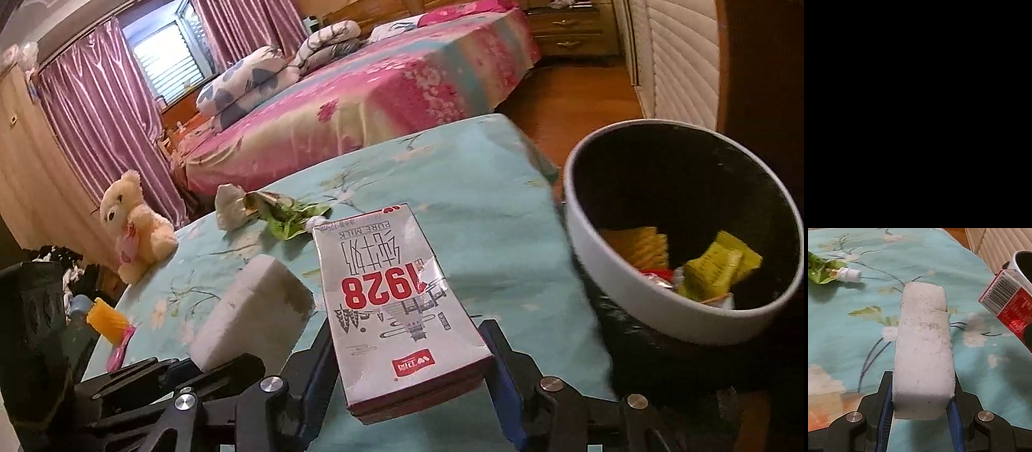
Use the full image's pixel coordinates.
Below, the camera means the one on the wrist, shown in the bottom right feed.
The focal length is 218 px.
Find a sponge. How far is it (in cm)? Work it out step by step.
Location: (924, 349)
Opposite edges: (895, 351), (952, 351)
Size in pixels = 952 - 895 = 57 px
Physical size: about 2.8 cm
Distance from the camera = focal length * physical size / size in pixels = 218 * 2.8 / 57 = 10.7 cm
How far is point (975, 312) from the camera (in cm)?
25.3
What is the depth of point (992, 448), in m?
0.062
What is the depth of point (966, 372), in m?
0.187
